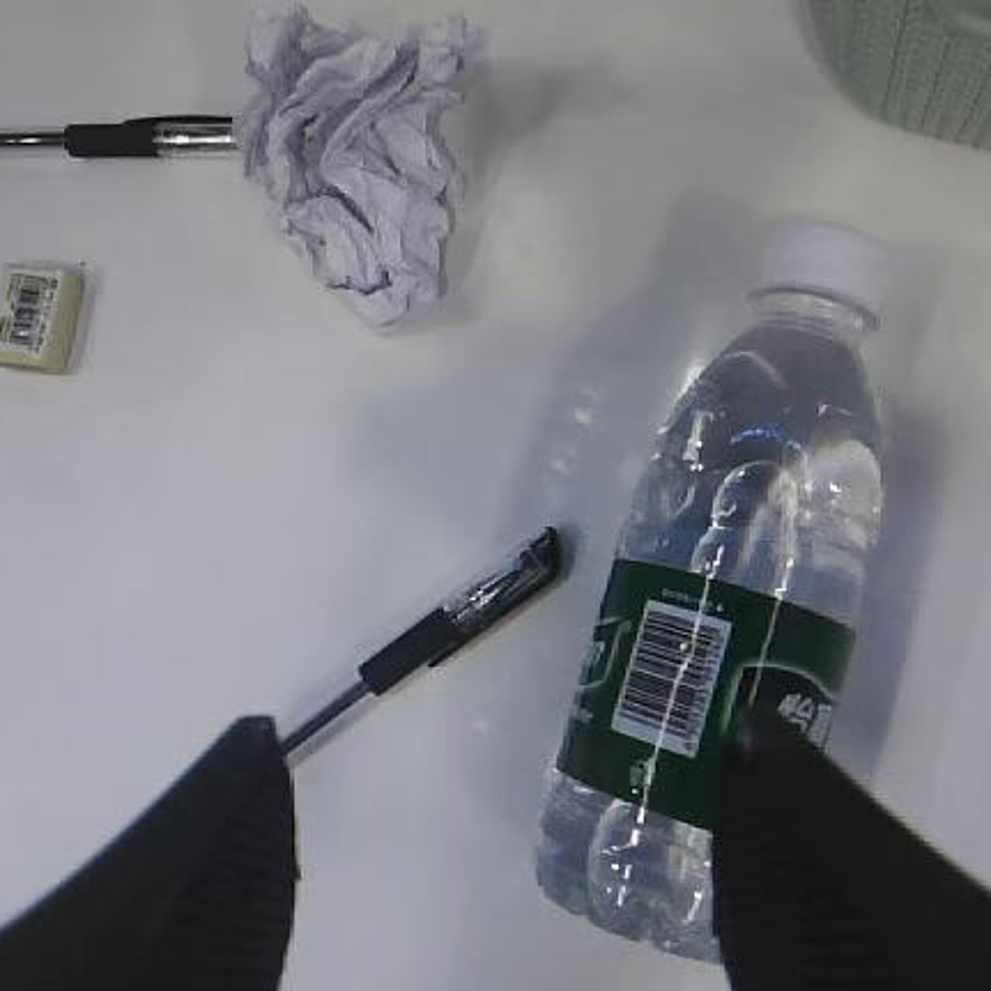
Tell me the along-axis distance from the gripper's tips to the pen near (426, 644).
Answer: It's 17.3 cm.
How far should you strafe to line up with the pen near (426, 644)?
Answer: Estimate: 1.6 cm left.
